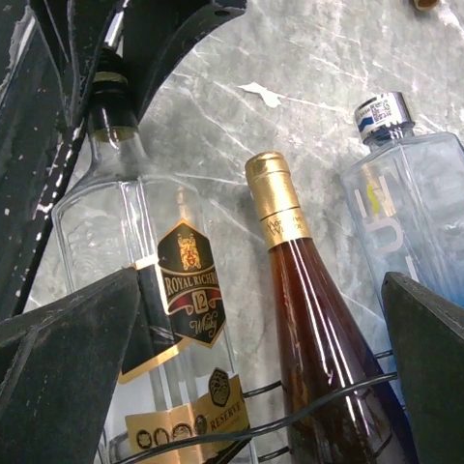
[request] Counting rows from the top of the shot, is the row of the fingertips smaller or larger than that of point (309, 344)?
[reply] The row number is smaller for the fingertips.
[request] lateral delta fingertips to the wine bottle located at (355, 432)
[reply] About 1.9 inches right, I think.
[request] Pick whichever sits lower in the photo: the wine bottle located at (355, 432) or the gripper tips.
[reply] The wine bottle located at (355, 432) is lower in the photo.
